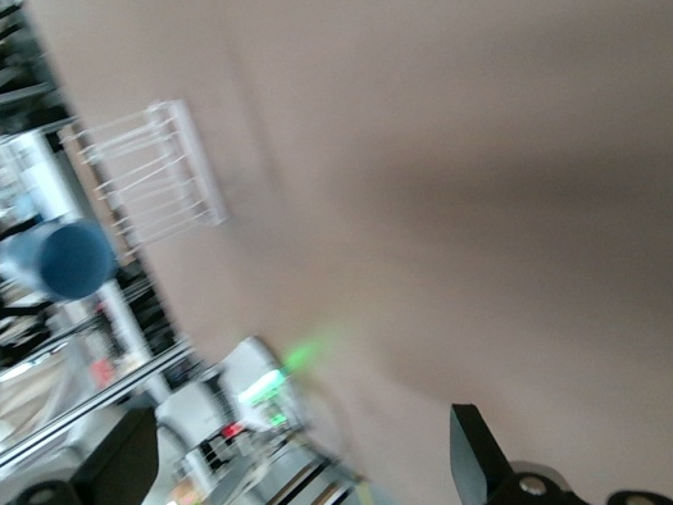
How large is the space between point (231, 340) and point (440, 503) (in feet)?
2.163

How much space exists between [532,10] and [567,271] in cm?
20.2

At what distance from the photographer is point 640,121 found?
309mm

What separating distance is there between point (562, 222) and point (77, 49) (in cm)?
117.9

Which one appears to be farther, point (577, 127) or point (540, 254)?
point (540, 254)

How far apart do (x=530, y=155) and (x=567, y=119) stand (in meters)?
0.042

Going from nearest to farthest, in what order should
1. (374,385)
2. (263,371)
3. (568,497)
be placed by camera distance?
(568,497), (374,385), (263,371)

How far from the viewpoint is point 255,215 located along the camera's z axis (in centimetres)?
81.4

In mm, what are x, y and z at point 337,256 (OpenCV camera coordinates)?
(2, 6, 677)

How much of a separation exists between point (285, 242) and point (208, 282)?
47.6 cm

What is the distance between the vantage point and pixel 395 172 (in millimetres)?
507

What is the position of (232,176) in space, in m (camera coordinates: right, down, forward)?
(-0.170, -0.126, 0.810)

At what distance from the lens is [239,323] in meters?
1.148

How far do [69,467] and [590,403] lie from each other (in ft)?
2.904

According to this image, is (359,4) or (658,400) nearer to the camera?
(658,400)

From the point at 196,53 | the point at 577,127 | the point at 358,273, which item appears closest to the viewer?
the point at 577,127

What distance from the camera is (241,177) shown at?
78.5 centimetres

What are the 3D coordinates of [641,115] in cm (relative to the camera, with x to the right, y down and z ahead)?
(19.2, -8.6, 30.7)

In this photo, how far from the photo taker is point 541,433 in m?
0.525

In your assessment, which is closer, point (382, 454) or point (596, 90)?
point (596, 90)

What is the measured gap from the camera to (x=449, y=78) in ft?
1.323

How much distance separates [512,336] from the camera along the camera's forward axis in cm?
48.8

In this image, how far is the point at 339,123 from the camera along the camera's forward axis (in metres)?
0.539
